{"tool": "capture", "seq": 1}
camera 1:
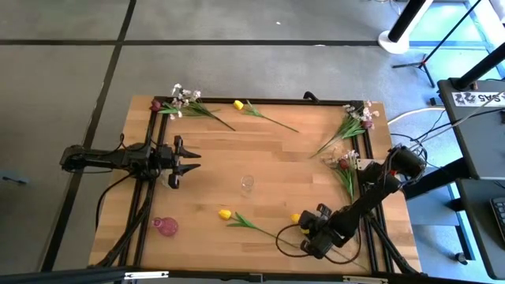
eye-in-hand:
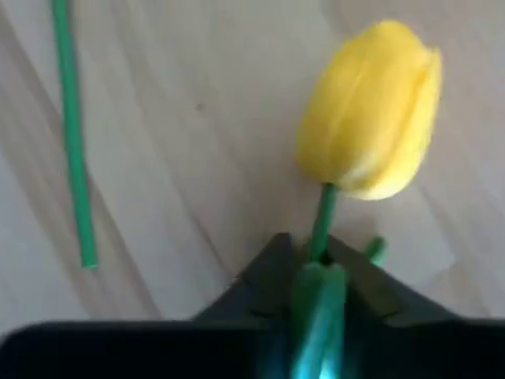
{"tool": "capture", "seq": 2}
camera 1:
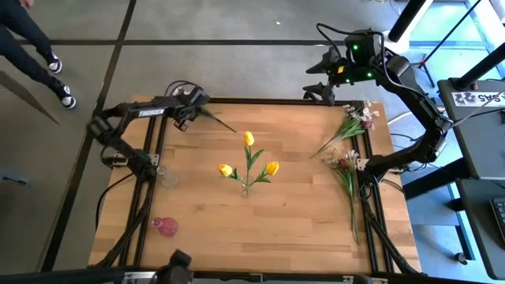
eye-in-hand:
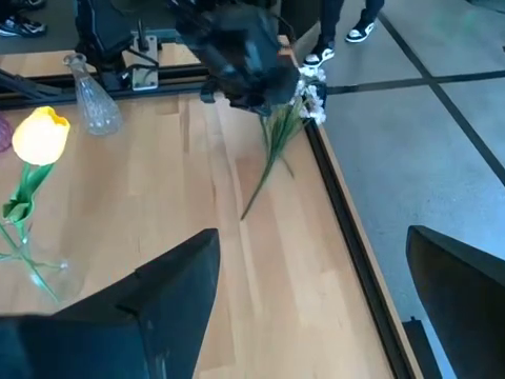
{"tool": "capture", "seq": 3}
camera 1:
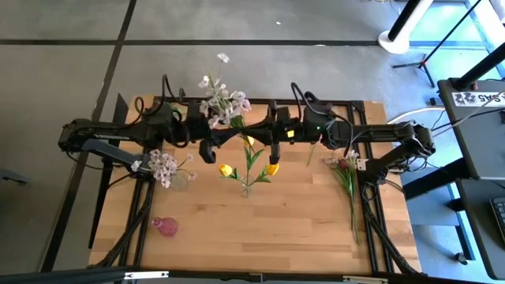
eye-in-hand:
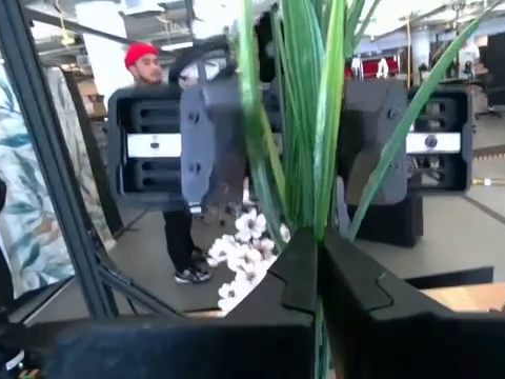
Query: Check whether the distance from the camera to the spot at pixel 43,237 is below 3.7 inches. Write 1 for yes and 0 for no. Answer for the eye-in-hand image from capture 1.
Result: 0
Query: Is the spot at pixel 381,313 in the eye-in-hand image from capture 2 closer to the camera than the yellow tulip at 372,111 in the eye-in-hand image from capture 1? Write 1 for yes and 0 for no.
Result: 0
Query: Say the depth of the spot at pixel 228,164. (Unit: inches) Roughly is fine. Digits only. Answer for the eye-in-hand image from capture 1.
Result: 4
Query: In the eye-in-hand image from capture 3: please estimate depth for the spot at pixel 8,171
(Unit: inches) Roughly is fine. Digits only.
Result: 96
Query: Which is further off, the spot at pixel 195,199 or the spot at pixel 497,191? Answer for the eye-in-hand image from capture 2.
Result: spot at pixel 497,191
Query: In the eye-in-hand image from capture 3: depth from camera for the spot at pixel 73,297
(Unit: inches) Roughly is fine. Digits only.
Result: 102
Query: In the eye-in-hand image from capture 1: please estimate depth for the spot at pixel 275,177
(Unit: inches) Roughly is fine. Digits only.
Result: 4
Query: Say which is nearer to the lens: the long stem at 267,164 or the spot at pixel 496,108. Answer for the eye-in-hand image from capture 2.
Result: long stem at 267,164
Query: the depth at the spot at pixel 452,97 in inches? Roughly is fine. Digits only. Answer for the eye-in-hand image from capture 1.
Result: 4
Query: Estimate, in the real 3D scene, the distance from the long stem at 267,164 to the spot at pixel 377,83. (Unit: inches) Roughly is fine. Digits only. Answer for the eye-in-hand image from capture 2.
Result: 68
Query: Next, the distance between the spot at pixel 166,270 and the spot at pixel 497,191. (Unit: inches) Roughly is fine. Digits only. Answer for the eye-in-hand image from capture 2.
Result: 76
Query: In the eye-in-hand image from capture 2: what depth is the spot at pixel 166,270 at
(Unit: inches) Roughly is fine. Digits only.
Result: 3
